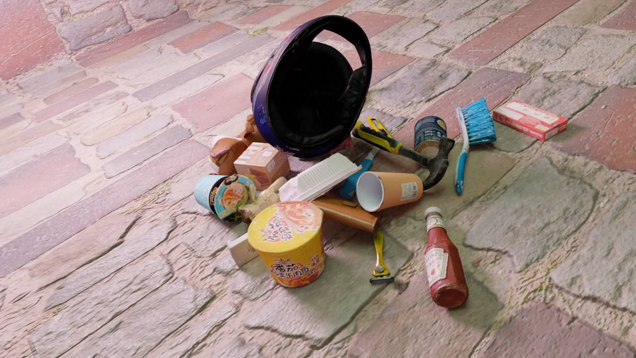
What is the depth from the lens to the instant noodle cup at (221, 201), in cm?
104.4
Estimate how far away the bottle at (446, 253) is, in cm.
78.6
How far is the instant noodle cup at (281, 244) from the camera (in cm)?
84.2
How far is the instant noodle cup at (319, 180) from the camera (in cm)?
96.3
